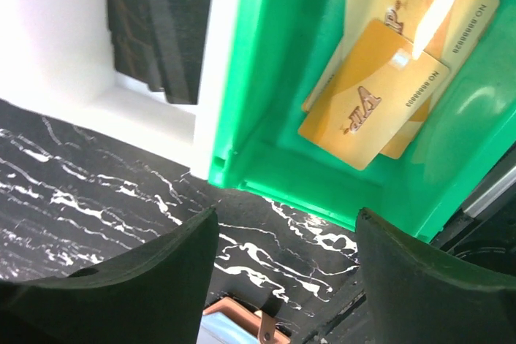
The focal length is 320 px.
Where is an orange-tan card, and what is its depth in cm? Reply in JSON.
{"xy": [385, 82], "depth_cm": 18.7}
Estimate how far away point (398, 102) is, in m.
0.191
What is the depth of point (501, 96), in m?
0.128
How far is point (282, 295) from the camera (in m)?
0.356
